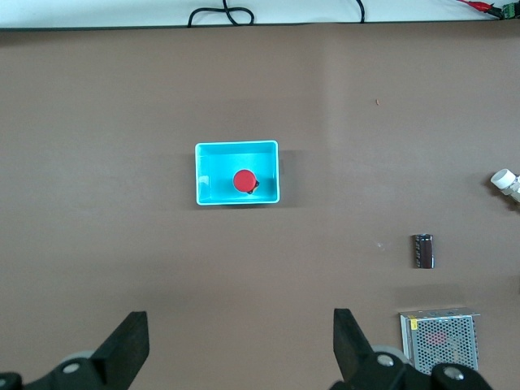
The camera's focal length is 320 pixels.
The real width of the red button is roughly 43 millimetres.
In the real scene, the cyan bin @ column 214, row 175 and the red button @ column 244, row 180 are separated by 103 millimetres, point to point.
